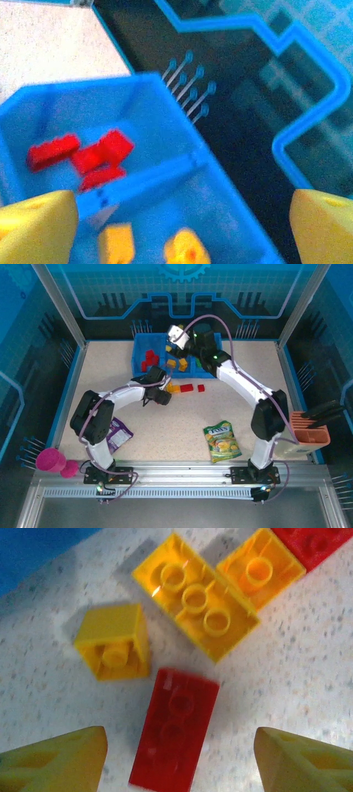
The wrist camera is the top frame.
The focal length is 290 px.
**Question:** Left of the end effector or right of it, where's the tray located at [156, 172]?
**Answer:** Confirmed: left.

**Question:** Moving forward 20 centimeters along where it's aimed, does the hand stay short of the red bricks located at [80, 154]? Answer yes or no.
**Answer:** yes

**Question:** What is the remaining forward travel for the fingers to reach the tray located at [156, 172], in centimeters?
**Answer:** That'd be 19.6 centimeters.

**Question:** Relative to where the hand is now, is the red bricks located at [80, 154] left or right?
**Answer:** left

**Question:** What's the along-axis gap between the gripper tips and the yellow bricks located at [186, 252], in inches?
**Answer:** Approximately 7.0 inches.

